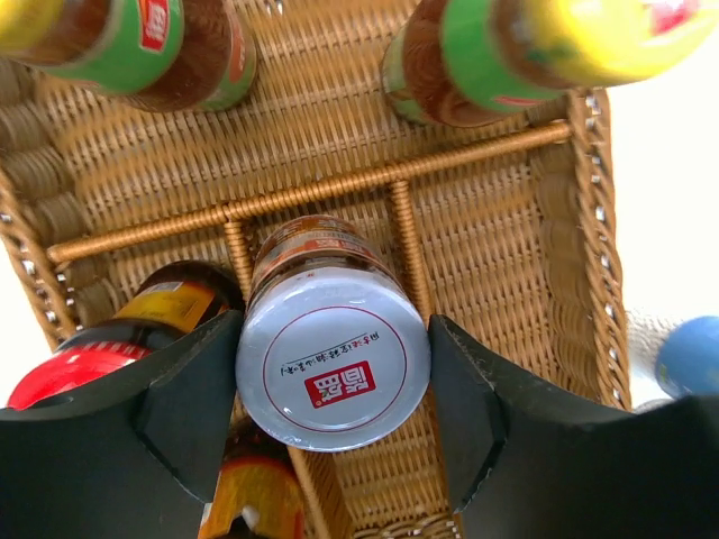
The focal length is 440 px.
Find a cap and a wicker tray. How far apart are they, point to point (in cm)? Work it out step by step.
Cap: at (333, 354), depth: about 12.9 cm
Wicker tray: at (490, 218), depth: about 27.3 cm
Gap in the image plane: about 10.8 cm
Depth gap = 27.3 - 12.9 = 14.4 cm
Distance = sqrt(gap in the image plane^2 + depth gap^2) = sqrt(10.8^2 + 14.4^2) = 18.0 cm
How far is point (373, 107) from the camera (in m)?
0.249
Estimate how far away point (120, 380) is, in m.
0.088
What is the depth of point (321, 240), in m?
0.165
